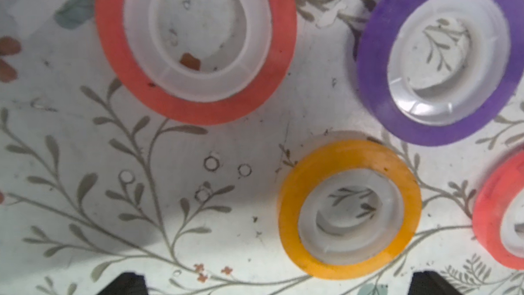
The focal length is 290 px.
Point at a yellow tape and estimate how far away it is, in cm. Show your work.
Pixel: (342, 155)
Edges: (285, 250), (408, 169)
Apparent size = sqrt((408 - 285)^2 + (250 - 169)^2) = 147 px
Actual size ≈ 5.4 cm
Depth = focal length * actual size / apparent size = 290 * 5.4 / 147 = 10.7 cm
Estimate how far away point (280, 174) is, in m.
0.107
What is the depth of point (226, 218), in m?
0.111
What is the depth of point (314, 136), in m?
0.103
